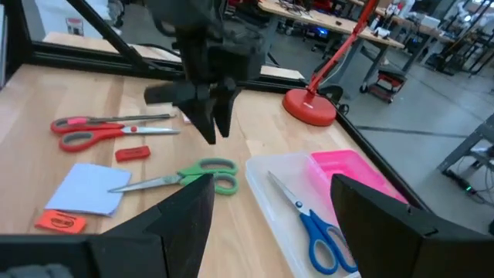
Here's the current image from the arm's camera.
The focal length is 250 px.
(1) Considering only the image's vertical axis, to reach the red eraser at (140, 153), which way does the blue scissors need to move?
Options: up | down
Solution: up
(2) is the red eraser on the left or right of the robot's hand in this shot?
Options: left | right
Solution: left
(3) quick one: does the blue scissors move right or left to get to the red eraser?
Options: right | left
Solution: left
